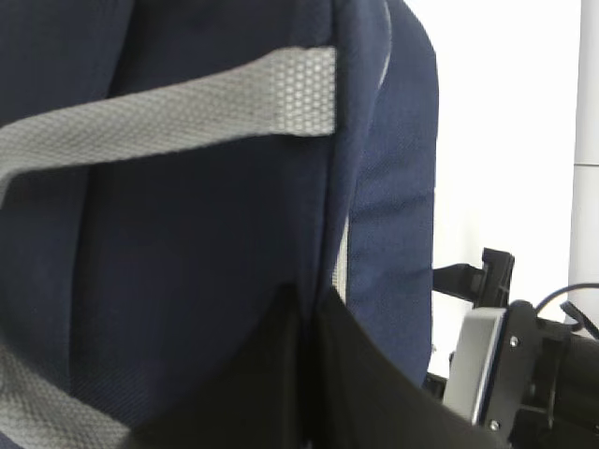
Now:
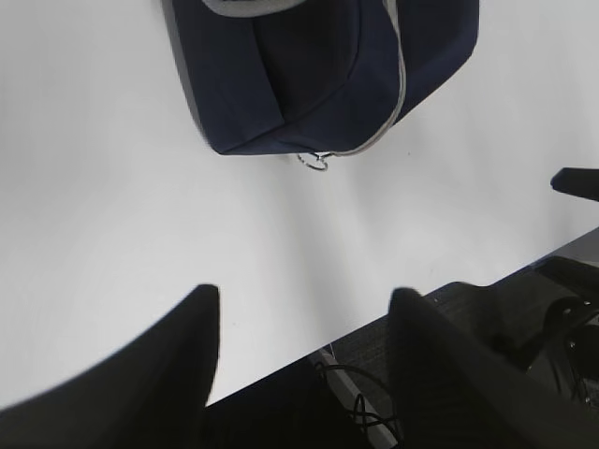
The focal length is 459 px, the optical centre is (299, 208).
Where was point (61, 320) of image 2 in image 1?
out of view
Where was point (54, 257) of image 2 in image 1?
out of view
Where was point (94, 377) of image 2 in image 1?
on the gripper
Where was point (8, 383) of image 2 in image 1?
out of view
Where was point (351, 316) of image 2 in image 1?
out of view
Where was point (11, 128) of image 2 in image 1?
out of view
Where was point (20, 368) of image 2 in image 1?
out of view
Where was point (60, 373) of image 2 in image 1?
out of view
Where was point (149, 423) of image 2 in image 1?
on the gripper
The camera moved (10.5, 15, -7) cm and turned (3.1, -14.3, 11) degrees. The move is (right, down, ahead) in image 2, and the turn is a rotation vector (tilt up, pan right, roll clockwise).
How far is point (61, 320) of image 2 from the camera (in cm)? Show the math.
Same point in image 1: out of view, so can't triangulate
Estimated depth: about 34.8 cm
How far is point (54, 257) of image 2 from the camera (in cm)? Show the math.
Same point in image 1: out of view, so can't triangulate
Estimated depth: about 34.8 cm
